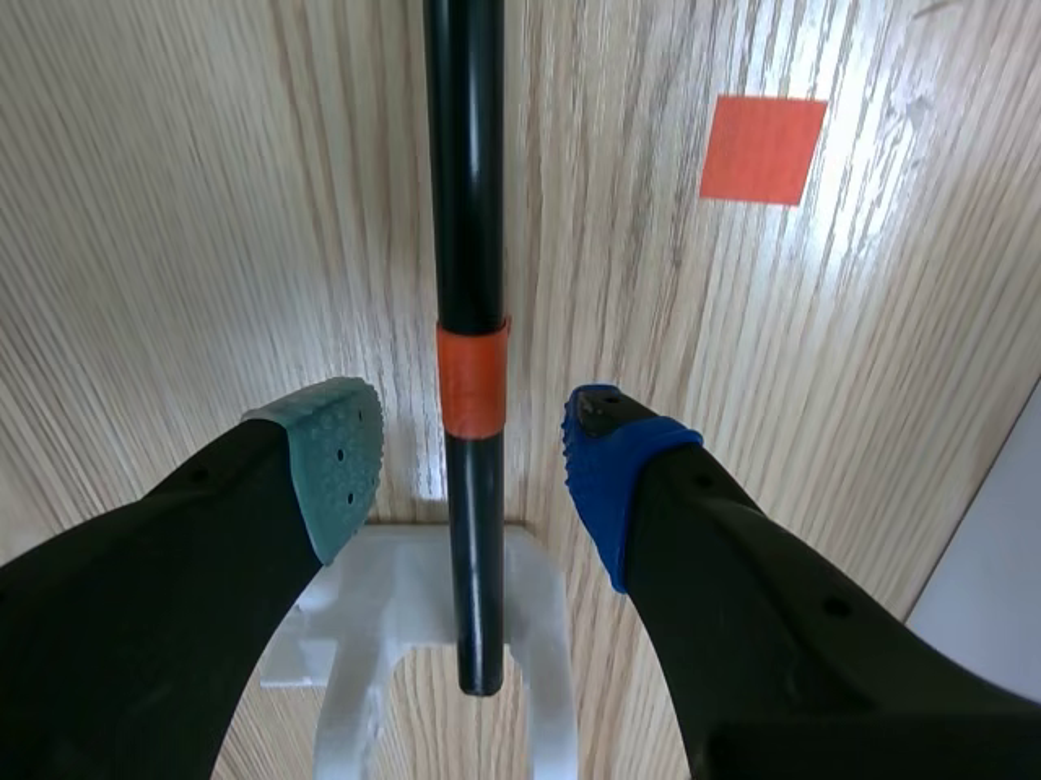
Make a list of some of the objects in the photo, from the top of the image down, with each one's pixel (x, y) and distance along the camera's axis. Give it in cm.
1. black rod: [464, 38]; 8.6 cm
2. red square sticker: [760, 150]; 11.8 cm
3. white plastic stand: [387, 593]; 16.3 cm

